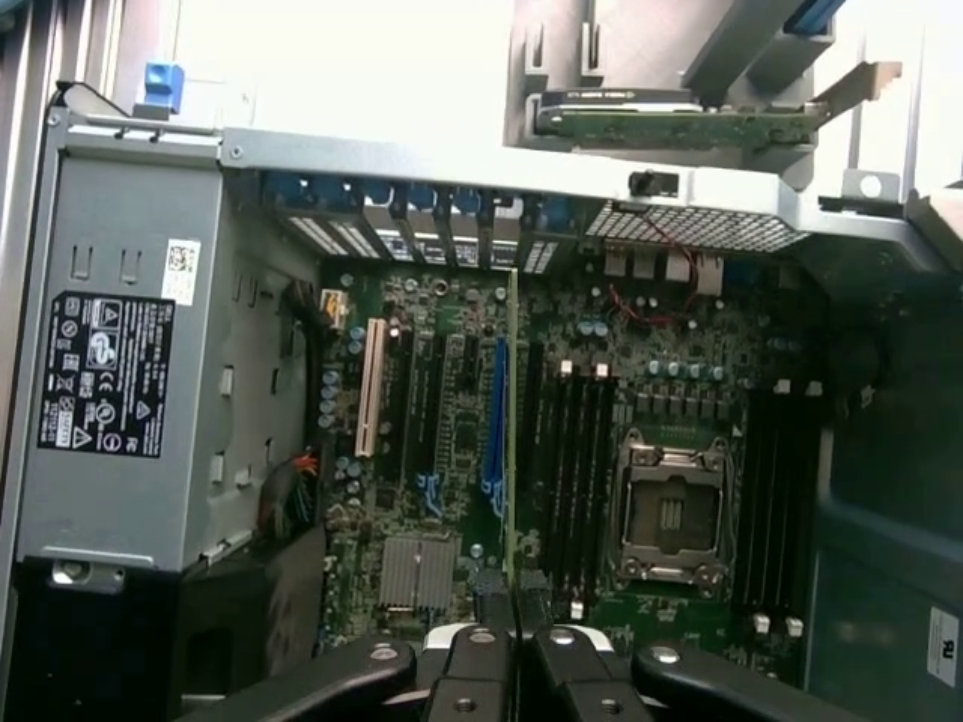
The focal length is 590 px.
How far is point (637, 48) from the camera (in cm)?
40.0
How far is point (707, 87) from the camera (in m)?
0.393
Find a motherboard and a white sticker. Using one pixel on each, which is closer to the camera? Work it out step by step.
Motherboard: at (659, 412), depth ≈ 37.9 cm
White sticker: at (182, 262), depth ≈ 23.8 cm
Compare the depths: 23.8 < 37.9
Closer to the camera: white sticker
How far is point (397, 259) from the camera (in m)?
0.375
